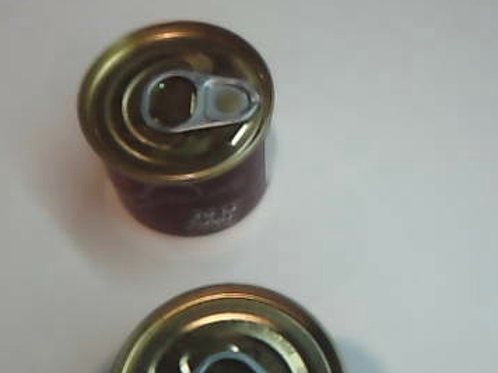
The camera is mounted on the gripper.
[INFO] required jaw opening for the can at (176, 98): 5.3 centimetres.
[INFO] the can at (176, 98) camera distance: 18.2 centimetres.
